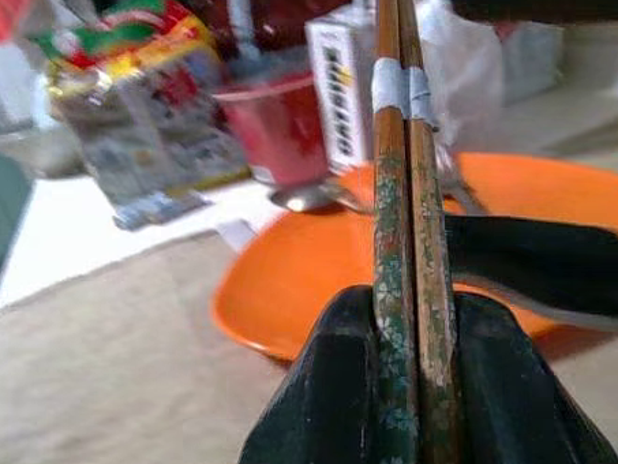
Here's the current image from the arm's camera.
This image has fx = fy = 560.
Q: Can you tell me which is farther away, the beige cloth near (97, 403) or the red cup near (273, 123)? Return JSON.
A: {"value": "red cup"}
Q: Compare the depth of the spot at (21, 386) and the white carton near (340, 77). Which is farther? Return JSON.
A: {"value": "white carton near (340, 77)"}
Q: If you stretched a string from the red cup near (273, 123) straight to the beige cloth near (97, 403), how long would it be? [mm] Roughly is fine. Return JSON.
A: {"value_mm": 267}
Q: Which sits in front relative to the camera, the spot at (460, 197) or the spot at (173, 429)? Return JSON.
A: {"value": "spot at (173, 429)"}
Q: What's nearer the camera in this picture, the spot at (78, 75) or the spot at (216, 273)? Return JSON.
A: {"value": "spot at (216, 273)"}
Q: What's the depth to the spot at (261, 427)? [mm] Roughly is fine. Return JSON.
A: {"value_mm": 66}
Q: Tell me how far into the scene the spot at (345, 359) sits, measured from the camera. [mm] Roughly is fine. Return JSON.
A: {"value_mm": 67}
